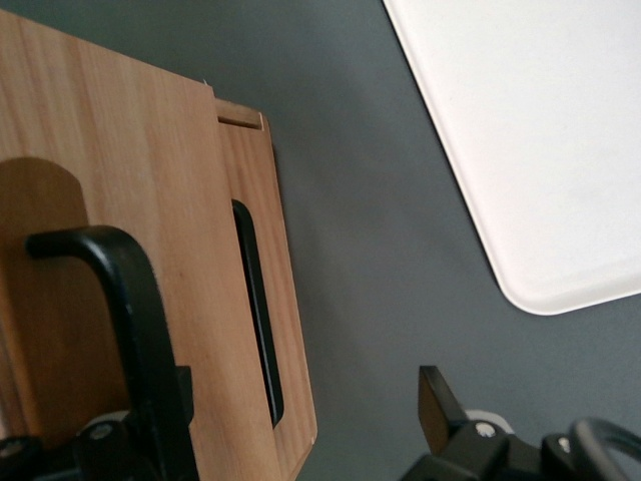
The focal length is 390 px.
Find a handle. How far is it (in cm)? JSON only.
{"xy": [245, 230], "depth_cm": 26.4}
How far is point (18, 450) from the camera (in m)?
0.091
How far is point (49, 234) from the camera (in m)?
0.117
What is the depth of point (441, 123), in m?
0.323
